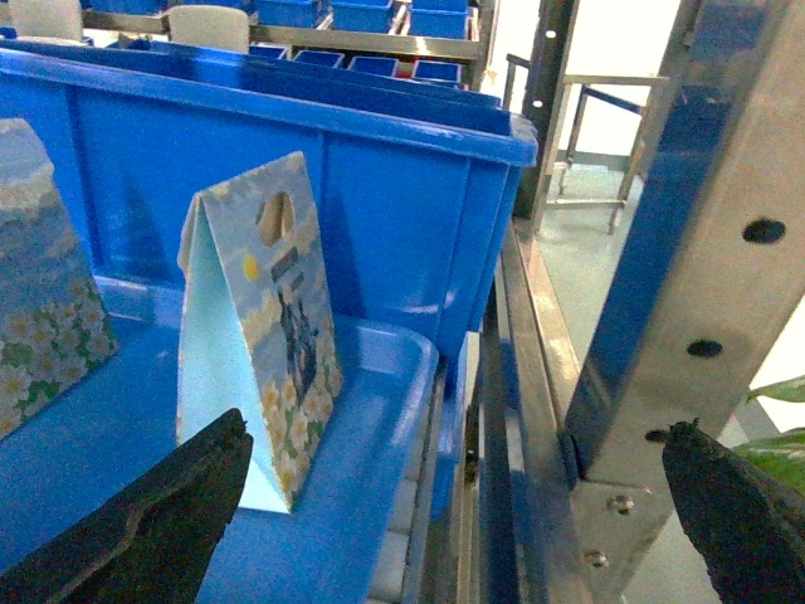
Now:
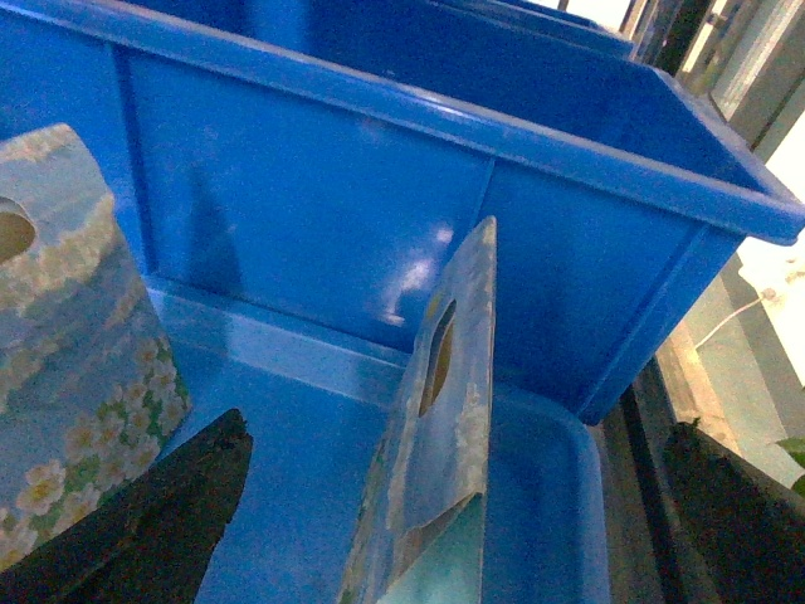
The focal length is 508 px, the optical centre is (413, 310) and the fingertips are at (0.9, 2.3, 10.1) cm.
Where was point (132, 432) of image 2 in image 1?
[63, 344]
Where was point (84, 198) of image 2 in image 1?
[31, 161]
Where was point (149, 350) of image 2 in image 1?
[79, 286]
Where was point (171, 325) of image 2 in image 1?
[112, 302]
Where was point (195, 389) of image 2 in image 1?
[124, 340]
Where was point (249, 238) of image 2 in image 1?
[169, 229]
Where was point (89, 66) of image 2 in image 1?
[50, 104]
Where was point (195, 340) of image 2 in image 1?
[131, 313]
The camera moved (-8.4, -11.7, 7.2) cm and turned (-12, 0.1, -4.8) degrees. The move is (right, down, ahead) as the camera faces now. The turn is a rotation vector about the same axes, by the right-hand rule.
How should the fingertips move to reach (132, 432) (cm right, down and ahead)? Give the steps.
Same point in image 1: (63, 344)
Lens distortion: small
Corrected for the turn = (63, 344) rotated by (12, -0.1, 4.8) degrees = (60, 207)
Parallax in y = 207 − 432 = -225 px
Pixels from centre = 207 − 310 = -103 px
Depth = (focal length × move down − pixels from centre × move ahead) ÷ parallax = (508 × (-11.7) − (-103) × 7.2) ÷ (-225) = (-5943.6 − (-741.6)) ÷ (-225) = -5202 ÷ (-225) = 23.1 cm
Right of the camera = (x − centre x) × depth ÷ focal length = (132 − 413) × 23.1 ÷ 508 = -12.8 cm
Down from the camera = (y − centre y) × depth ÷ focal length = (432 − 310) × 23.1 ÷ 508 = 5.5 cm
Offset = (right, down, depth) − fingertips = (-12.8, 5.5, 23.1) − (0.9, 2.3, 10.1) = (-13.7, 3.2, 13.0) cm
Between the fingers? no
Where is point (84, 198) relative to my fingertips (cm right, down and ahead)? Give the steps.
Same point in image 1: (31, 161)
Lens distortion: small
Corrected for the turn = (31, 161) rotated by (12, -0.1, 4.8) degrees = (12, -1)
Parallax in y = -1 − 198 = -199 px
Pixels from centre = -1 − 310 = -311 px
Depth = (focal length × move down − pixels from centre × move ahead) ÷ parallax = (508 × (-11.7) − (-311) × 7.2) ÷ (-199) = (-5943.6 − (-2239.2)) ÷ (-199) = -3704.4 ÷ (-199) = 18.6 cm
Right of the camera ≈ -12.2 cm
Down from the camera ≈ -4.1 cm
Offset = (right, down, depth) − fingertips = (-12.2, -4.1, 18.6) − (0.9, 2.3, 10.1) = (-13.1, -6.4, 8.5) cm
Between the fingers? no
